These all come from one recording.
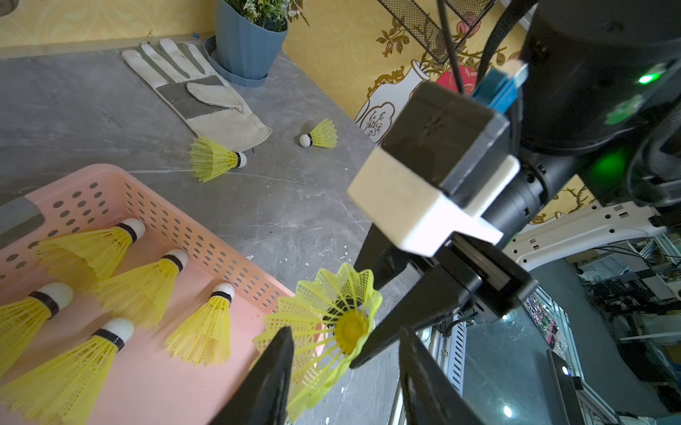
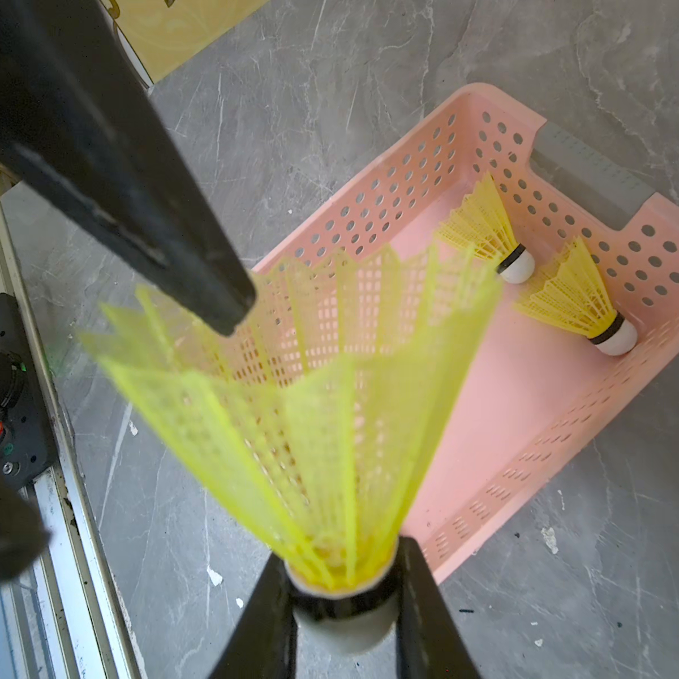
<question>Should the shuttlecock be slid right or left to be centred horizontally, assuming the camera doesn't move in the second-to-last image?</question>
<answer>right</answer>
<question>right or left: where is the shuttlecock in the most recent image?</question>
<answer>right</answer>
